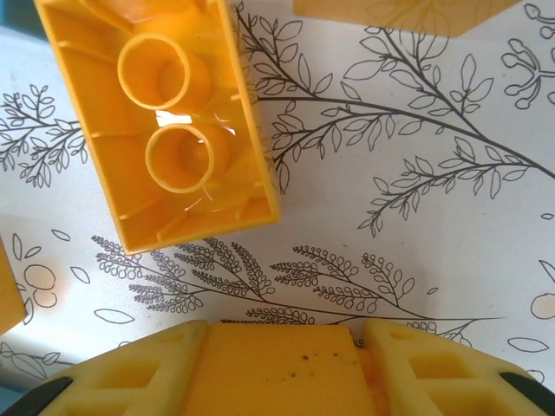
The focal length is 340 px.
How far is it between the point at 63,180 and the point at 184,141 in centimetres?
3.9

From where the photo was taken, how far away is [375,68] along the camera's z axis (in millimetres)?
79

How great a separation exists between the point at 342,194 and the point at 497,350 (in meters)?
0.064

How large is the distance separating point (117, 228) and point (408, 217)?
68 mm

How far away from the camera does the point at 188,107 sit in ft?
0.226

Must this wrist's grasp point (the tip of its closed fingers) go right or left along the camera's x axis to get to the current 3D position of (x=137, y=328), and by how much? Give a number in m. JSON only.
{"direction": "left", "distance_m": 0.042}

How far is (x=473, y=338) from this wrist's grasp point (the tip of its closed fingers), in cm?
5.3

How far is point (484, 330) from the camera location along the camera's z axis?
9.3 centimetres

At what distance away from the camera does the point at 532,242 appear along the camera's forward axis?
0.087 meters

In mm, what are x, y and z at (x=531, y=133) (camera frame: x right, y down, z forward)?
(61, -18, 81)

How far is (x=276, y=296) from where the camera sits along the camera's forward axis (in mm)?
93

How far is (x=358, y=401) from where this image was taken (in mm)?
69

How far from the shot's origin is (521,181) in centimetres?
8.4

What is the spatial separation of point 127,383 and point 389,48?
0.312 feet

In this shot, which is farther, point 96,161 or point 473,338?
point 473,338

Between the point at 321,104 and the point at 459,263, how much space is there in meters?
0.055

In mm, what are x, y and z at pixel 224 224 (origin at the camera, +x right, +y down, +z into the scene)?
(-11, 3, 65)

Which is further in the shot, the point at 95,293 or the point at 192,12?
the point at 95,293

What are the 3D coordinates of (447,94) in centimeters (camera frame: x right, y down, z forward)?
(4.0, -2.7, 8.0)

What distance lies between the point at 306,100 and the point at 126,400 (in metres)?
0.071

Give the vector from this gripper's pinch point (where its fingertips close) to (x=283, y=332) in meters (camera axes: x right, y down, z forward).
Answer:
(0.000, -0.003, -0.004)

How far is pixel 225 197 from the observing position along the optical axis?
8.3 cm

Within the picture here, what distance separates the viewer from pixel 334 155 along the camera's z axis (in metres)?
0.084
